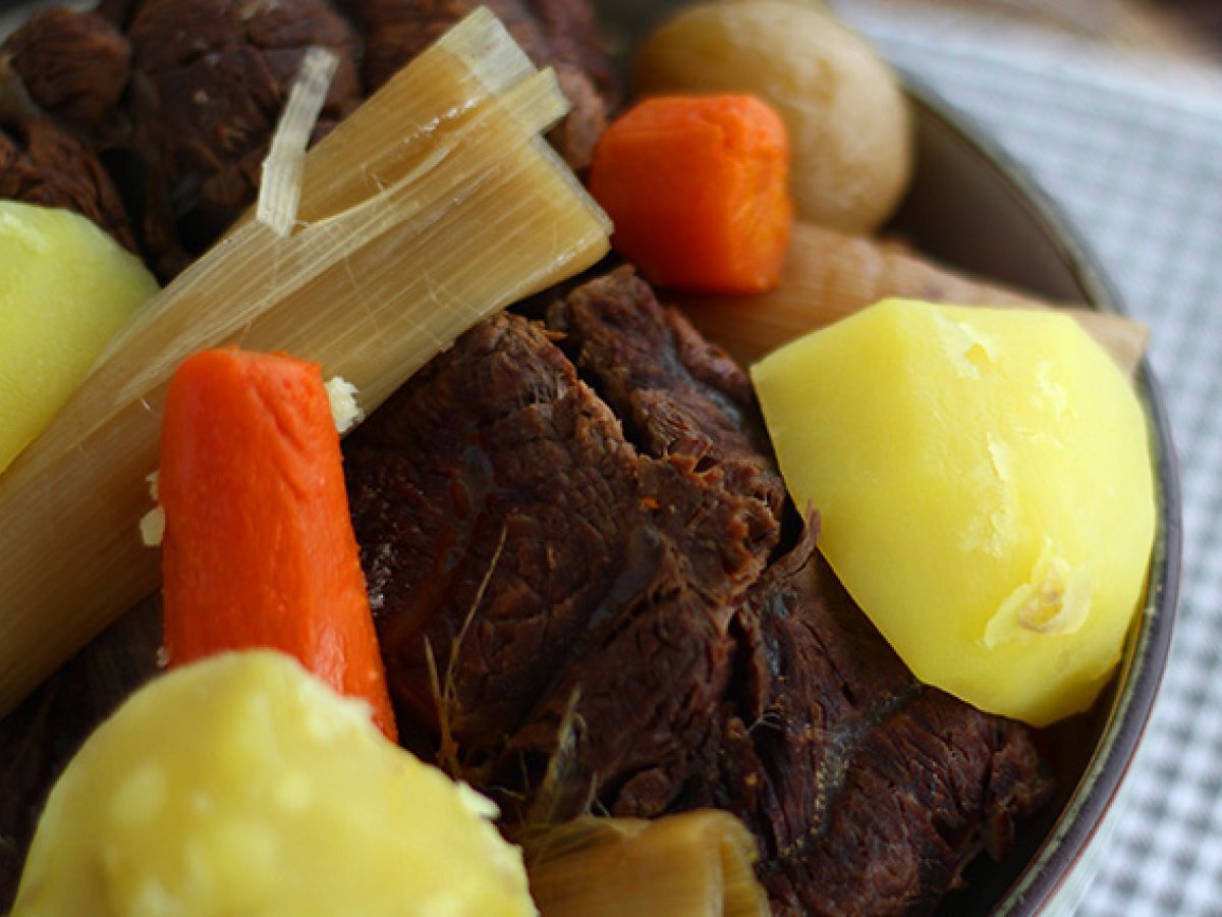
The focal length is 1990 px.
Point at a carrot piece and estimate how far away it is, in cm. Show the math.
Pixel: (264, 525)
Edge pixels: (213, 353), (392, 738)
Size in pixels = √((392 − 213)² + (738 − 353)²) = 425 px
Actual size ≈ 5.5 cm
Distance from the camera = focal length × actual size ÷ size in pixels = 1990 × 5.5 ÷ 425 = 25.8 cm
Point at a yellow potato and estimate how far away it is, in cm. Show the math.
Pixel: (971, 494)
Edge pixels: (850, 318), (1104, 681)
Size in pixels = √((1104 − 850)² + (681 − 318)²) = 443 px
Actual size ≈ 6.2 cm
Distance from the camera = focal length × actual size ÷ size in pixels = 1990 × 6.2 ÷ 443 = 27.9 cm
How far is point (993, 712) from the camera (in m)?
0.285
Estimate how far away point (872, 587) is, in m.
0.276
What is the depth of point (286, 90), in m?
0.310
